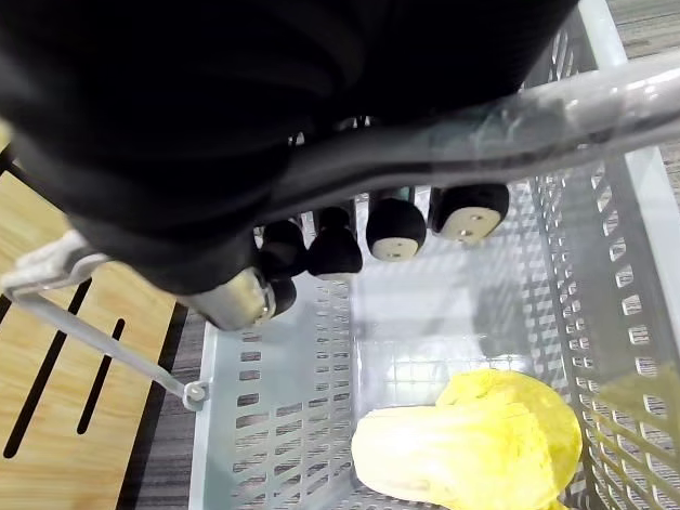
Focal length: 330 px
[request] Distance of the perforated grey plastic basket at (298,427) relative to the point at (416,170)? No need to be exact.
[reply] ~10 inches
